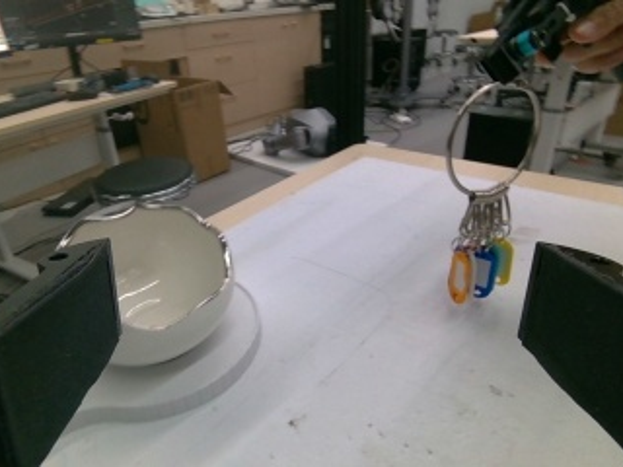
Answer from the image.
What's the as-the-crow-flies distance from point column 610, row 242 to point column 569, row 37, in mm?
Straight-line distance, point column 610, row 242 to point column 569, row 37: 277 mm.
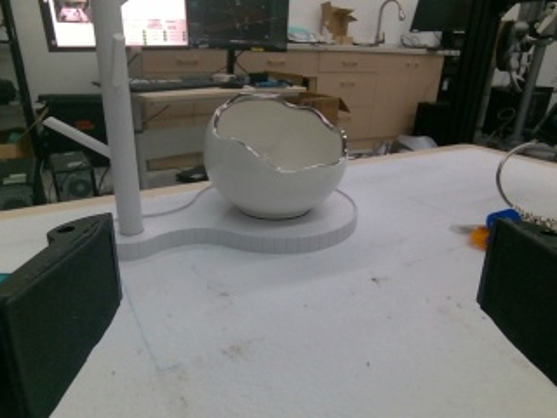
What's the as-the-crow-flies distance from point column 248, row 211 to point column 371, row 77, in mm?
Straight-line distance, point column 248, row 211 to point column 371, row 77: 3109 mm.
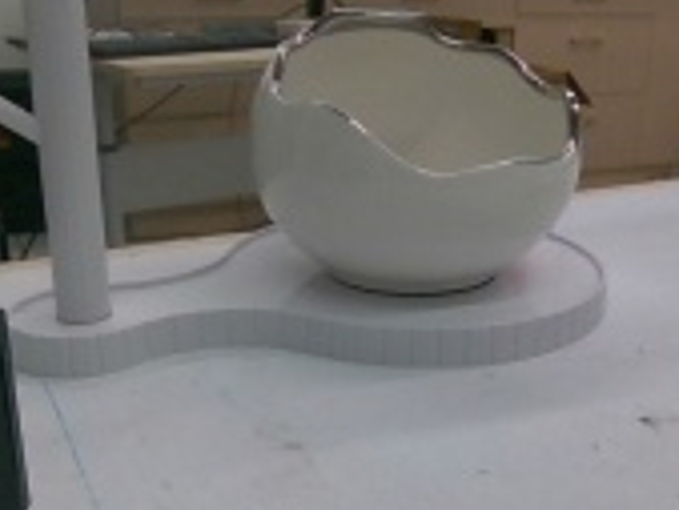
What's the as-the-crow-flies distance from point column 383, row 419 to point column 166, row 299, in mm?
Straight-line distance, point column 383, row 419 to point column 166, row 299: 113 mm.
